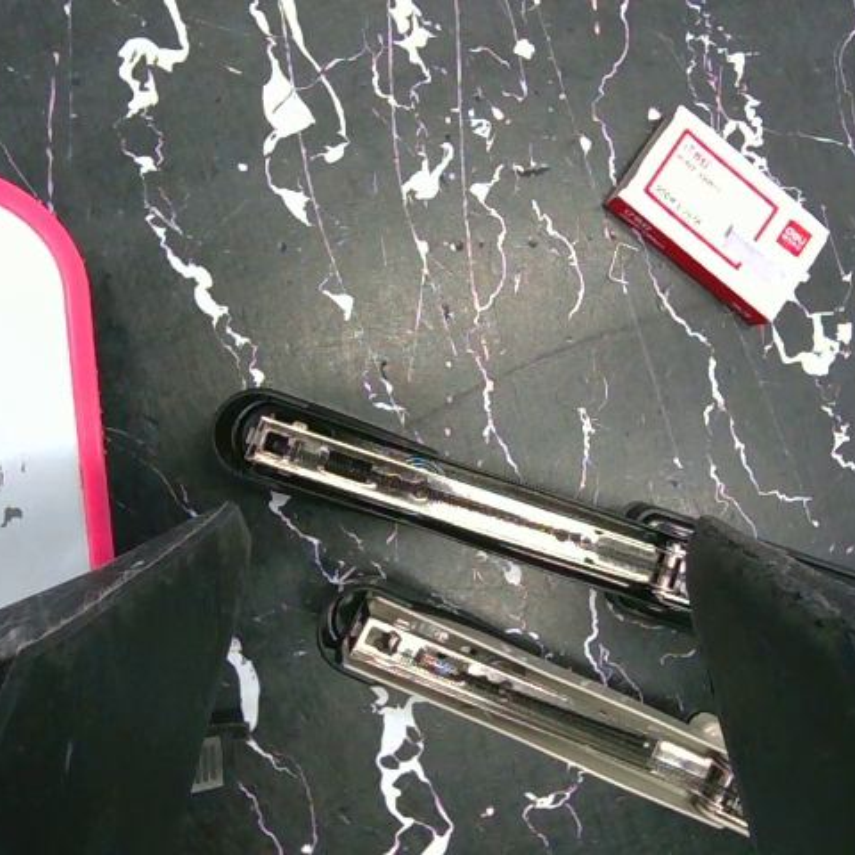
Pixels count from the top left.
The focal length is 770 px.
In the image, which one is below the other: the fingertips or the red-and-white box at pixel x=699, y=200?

The fingertips appear below the red-and-white box at pixel x=699, y=200 in the image.

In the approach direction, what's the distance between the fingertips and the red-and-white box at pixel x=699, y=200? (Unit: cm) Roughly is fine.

The red-and-white box at pixel x=699, y=200: 14 cm.

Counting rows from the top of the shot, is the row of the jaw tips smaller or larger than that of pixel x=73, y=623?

The row number is smaller for the jaw tips.

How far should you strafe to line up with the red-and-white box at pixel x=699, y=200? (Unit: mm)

Roughly 77 mm to the right for the red-and-white box at pixel x=699, y=200.

